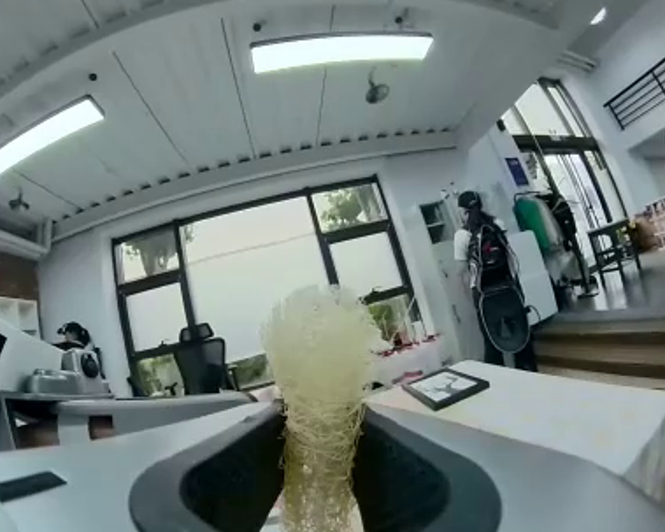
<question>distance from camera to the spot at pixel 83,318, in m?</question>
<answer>2.338</answer>
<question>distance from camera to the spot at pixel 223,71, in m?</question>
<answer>1.636</answer>
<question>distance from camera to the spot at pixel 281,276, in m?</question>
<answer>3.049</answer>
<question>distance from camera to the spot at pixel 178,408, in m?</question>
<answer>0.101</answer>
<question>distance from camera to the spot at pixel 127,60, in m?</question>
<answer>1.209</answer>
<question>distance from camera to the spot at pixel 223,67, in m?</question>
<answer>1.606</answer>
